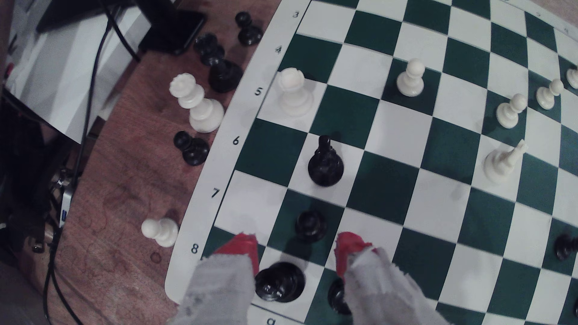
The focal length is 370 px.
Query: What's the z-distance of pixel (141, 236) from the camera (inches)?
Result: 8.8 in.
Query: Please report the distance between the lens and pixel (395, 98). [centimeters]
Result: 22.6 cm.
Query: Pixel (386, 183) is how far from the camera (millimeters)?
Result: 215 mm.
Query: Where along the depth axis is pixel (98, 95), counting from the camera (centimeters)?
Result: 27.7 cm.
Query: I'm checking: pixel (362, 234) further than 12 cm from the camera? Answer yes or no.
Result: Yes.
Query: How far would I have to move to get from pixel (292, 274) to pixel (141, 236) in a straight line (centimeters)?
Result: 10.6 cm.
